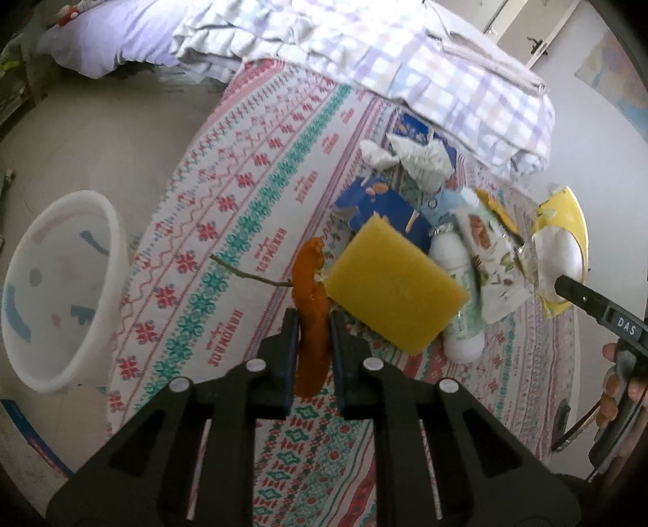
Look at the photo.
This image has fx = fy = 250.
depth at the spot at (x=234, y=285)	16 cm
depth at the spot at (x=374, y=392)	7 cm
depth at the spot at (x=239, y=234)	17 cm
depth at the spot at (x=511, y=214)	32 cm
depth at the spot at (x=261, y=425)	13 cm
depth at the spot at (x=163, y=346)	13 cm
